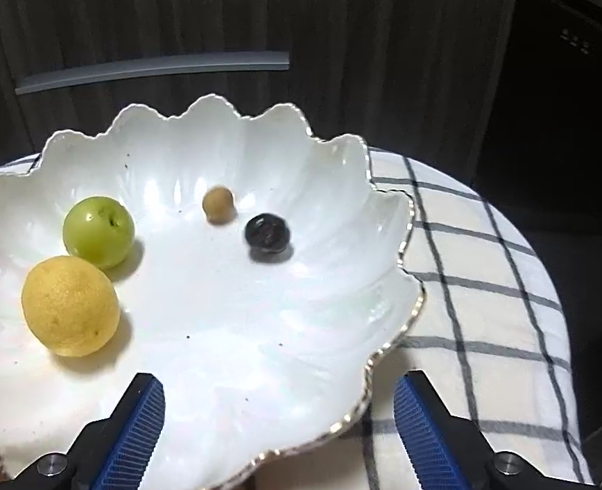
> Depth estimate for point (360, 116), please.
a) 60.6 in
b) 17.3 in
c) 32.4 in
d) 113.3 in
c) 32.4 in
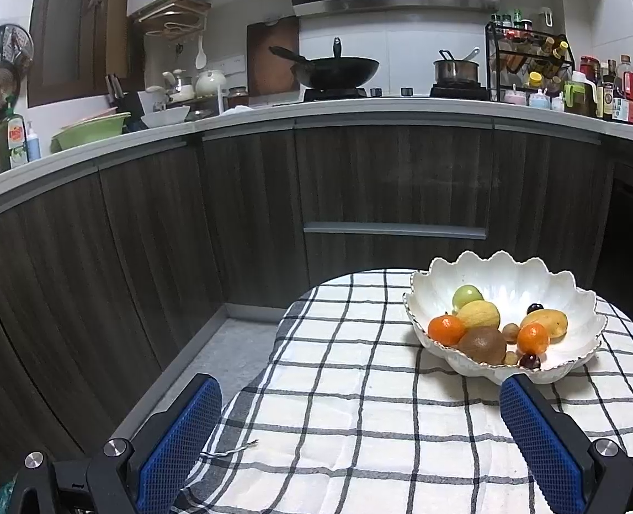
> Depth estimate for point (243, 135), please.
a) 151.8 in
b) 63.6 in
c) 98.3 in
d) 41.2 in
d) 41.2 in
